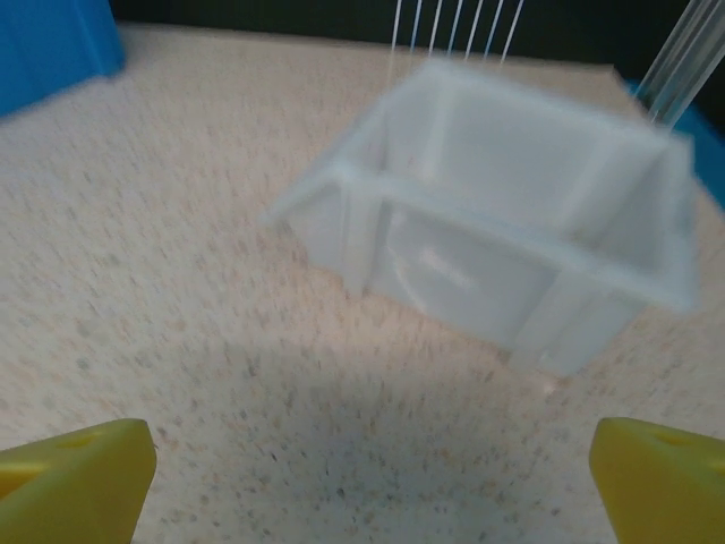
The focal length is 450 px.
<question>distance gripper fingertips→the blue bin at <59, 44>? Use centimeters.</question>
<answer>36.4 cm</answer>
